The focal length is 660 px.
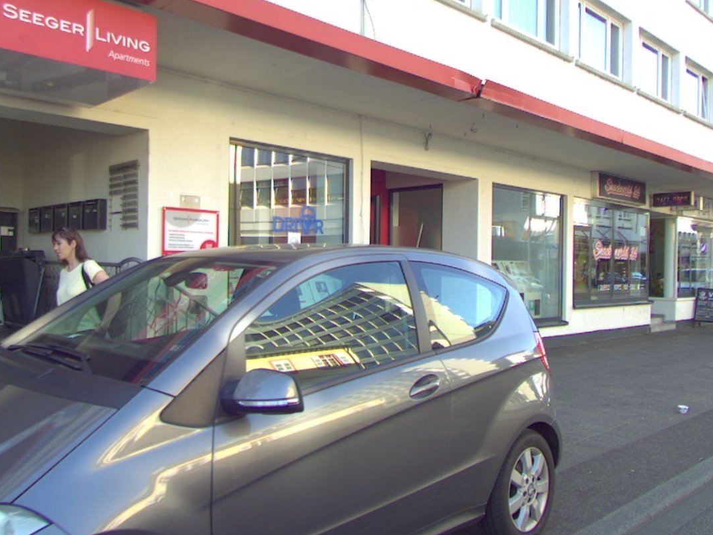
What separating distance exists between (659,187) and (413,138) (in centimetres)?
918

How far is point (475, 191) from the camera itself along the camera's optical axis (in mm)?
10946

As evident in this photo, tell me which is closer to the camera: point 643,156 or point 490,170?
point 490,170

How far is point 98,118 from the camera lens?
6070mm

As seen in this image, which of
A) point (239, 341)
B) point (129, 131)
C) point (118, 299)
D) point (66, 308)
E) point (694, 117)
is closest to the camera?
point (118, 299)

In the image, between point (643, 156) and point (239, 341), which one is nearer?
point (239, 341)

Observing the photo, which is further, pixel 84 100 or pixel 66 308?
pixel 84 100

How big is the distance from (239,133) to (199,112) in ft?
1.79

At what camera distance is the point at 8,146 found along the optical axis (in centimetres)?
874

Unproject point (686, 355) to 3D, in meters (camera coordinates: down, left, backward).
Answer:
(1.44, -5.56, -11.91)

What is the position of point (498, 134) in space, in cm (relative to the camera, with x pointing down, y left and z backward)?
(-196, -214, -1040)

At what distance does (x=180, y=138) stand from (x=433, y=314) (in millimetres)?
3967

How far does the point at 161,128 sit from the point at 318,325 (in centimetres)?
314

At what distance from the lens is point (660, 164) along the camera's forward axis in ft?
45.1

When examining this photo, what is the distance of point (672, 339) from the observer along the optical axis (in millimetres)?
14450

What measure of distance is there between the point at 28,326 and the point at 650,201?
1540 centimetres

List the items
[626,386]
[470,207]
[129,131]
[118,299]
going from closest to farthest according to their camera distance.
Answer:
[118,299], [129,131], [626,386], [470,207]

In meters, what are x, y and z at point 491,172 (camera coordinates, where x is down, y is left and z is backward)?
(-1.50, -2.16, -11.08)

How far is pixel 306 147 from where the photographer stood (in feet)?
26.4

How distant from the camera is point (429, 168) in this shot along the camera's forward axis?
33.3ft

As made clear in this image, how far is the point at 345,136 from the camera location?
853cm

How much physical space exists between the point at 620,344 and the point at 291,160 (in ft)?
24.4

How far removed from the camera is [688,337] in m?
14.7
